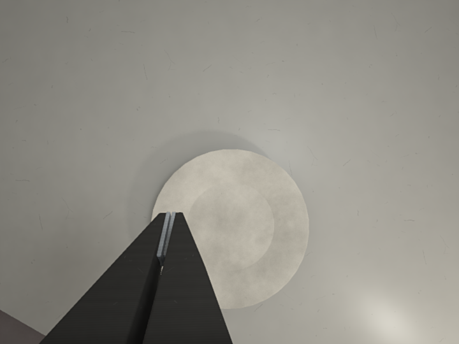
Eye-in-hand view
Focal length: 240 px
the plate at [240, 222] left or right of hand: right
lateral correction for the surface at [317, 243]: right: 0.179 m
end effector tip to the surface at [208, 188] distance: 0.288 m
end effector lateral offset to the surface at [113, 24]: left: 0.153 m
